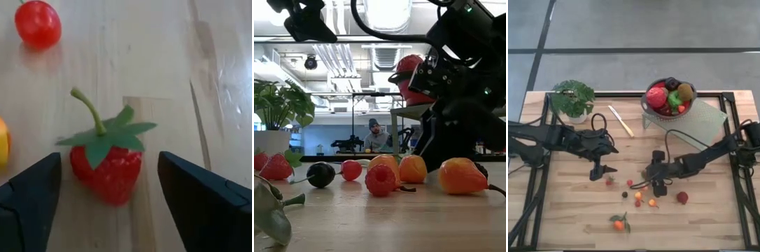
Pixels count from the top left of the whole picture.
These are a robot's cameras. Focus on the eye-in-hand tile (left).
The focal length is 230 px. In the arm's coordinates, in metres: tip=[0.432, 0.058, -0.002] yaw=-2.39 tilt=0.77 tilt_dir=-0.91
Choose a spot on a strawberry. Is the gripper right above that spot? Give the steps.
Strawberry: pixel (105, 163)
Spot straight below the gripper: (115, 164)
Error right in the image: about -0.008 m
Error up in the image: about -0.005 m
Image right, in the arm's axes = (cos(yaw), sin(yaw)) = (cos(-2.39), sin(-2.39)) = (-0.731, -0.683)
Image up, in the arm's axes = (-sin(yaw), cos(yaw)) = (0.683, -0.731)
Move = error right * image right + error up * image up = -0.008 * (-0.731, -0.683) + (-0.005) * (0.683, -0.731) = (0.002, 0.009) m
Target = tip + move = (0.432, 0.058) + (0.002, 0.009) = (0.434, 0.067) m
Length of the move = sqrt(0.002^2 + 0.009^2) = 0.009 m
Lined up (within 0.02 m)? 0.009 < 0.02, so yes
